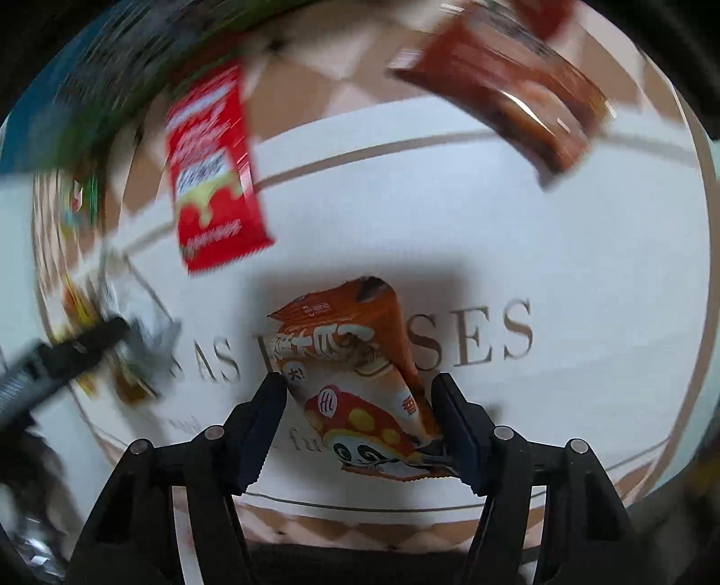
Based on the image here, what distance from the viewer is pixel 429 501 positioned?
17.7 centimetres

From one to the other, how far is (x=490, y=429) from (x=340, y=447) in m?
0.072

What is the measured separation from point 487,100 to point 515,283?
0.288 feet

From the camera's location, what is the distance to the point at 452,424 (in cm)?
9.2

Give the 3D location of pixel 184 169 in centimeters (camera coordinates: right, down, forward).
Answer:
(-10.6, -8.3, 13.1)

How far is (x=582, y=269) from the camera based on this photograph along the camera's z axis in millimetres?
106

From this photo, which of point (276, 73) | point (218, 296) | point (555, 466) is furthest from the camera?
point (218, 296)

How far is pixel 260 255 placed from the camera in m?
0.142

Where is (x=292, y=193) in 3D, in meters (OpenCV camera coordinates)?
(-0.033, -0.056, 0.129)

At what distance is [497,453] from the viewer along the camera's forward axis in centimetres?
6.6

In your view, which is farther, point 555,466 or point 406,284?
point 406,284

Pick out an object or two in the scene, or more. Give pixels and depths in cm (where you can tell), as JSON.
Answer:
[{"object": "orange snack packet", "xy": [355, 360]}, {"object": "brown packet", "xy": [508, 77]}, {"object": "red packet", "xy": [212, 171], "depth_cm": 12.9}]

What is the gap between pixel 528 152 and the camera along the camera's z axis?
98 millimetres

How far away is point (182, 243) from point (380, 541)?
0.324 meters

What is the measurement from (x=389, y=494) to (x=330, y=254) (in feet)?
0.605

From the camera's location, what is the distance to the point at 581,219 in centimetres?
10.0

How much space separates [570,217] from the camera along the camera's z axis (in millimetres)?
101

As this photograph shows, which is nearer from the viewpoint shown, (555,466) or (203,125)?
(555,466)
